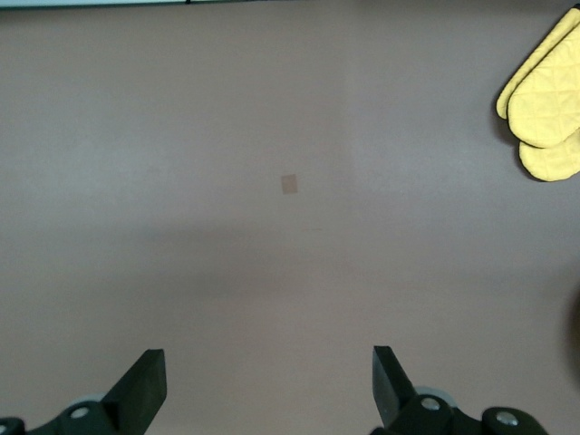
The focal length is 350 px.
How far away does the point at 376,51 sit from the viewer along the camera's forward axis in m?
0.533

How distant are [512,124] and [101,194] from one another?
64.9 centimetres

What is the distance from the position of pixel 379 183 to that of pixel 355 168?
0.044 meters

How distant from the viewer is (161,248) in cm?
58.8

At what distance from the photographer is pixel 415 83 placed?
53.4 centimetres

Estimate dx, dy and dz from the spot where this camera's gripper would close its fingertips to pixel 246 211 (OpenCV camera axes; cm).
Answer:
(-6.4, -7.8, 40.7)

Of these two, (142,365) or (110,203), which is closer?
(142,365)

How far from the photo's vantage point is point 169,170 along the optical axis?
57.4 cm

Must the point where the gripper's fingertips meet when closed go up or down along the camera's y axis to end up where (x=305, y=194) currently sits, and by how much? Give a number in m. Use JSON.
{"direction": "up", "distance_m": 0.105}

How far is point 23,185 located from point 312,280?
1.696 ft

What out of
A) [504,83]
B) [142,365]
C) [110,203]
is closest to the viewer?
[142,365]

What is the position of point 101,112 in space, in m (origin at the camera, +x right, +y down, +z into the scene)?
(-0.314, -0.178, 0.572)

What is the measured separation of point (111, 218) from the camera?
1.932 ft

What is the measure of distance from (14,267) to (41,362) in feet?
0.575

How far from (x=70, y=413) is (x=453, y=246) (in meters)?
0.554

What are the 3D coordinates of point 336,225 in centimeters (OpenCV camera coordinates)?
(7.0, 0.6, 56.3)

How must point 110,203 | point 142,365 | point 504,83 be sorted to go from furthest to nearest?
point 110,203
point 504,83
point 142,365

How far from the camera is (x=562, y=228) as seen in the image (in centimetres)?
54.0

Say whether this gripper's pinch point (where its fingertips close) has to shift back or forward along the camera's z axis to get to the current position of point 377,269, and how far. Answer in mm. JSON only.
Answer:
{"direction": "forward", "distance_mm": 402}

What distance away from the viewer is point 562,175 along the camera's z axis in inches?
20.32

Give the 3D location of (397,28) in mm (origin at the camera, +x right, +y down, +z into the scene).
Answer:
(158, -292, 527)

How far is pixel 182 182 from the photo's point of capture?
574 mm

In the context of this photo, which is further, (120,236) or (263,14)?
(120,236)

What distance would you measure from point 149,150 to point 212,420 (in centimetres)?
47.7

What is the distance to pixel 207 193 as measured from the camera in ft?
1.880

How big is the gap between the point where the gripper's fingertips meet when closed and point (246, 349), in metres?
0.462

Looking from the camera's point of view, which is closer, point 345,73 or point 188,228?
point 345,73
